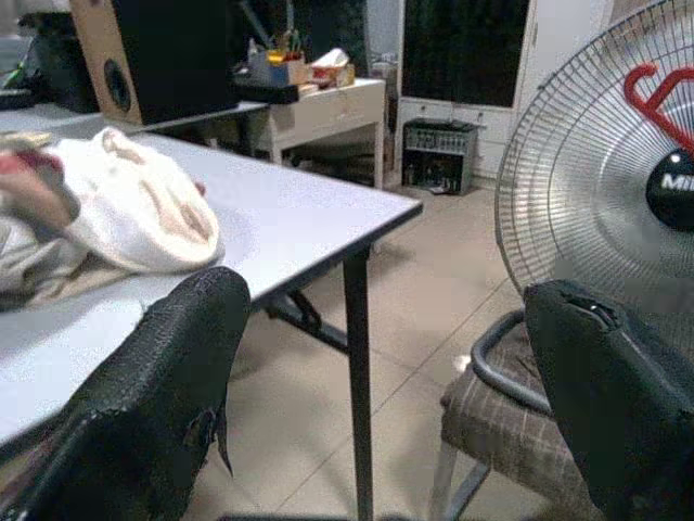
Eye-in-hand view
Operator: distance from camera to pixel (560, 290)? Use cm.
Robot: Depth: 9.0cm.
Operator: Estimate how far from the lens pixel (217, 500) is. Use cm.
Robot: About 97.8cm from the camera.
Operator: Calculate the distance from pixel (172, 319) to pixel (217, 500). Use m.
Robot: Approximately 1.073m.
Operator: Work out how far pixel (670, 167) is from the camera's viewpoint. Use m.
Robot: Roughly 0.482m from the viewpoint.
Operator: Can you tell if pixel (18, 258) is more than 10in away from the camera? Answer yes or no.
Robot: Yes.
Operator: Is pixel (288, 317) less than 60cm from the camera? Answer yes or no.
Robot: No.
